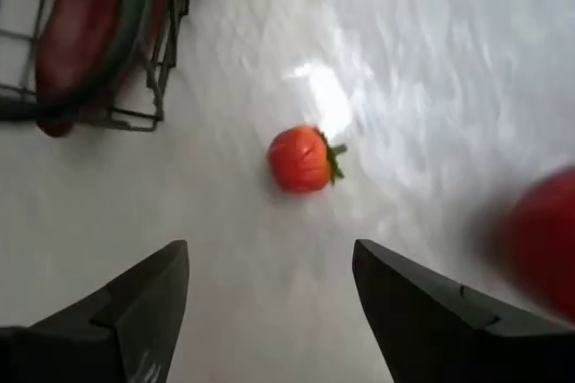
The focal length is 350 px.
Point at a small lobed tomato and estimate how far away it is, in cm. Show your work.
Position in the image: (301, 156)
Opposite edges: (293, 128), (321, 187)
Size in pixels = sqrt((321 - 293)**2 + (187 - 128)**2) = 65 px
True size ~ 2.9 cm
Distance = focal length * true size / size in pixels = 350 * 2.9 / 65 = 15.6 cm
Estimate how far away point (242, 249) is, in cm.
17.8
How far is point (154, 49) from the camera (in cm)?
17.9
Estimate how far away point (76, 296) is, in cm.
18.1
